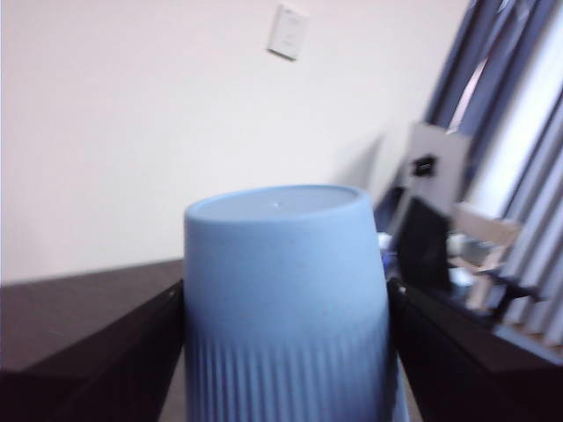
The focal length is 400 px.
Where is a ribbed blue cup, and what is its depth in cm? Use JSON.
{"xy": [282, 255], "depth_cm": 9.2}
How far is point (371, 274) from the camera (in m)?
0.105
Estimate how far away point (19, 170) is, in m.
0.583
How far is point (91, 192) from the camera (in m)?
0.671
